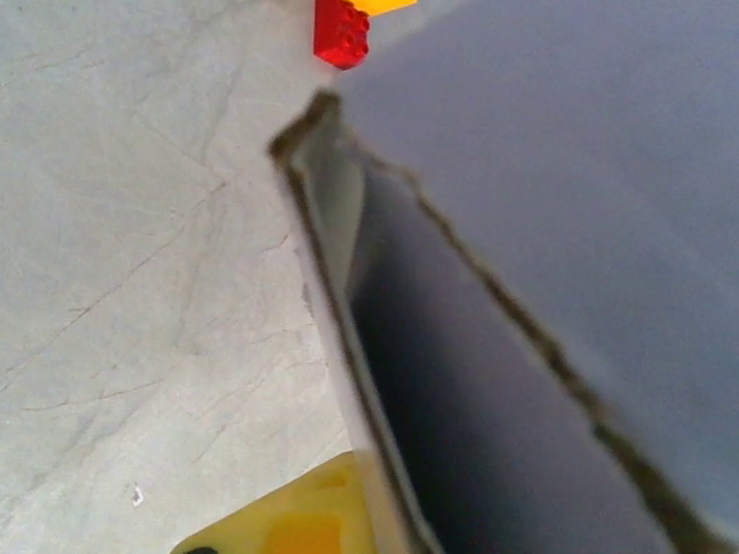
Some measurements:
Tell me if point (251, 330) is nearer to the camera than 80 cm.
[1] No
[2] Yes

[2]

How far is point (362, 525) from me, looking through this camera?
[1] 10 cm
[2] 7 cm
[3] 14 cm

[2]

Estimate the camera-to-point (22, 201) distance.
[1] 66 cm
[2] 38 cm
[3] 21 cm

[3]

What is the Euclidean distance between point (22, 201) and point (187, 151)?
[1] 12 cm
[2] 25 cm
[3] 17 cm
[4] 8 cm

[4]

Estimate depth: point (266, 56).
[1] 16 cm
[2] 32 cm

[2]

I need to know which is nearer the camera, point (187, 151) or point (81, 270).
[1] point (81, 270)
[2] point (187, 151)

[1]

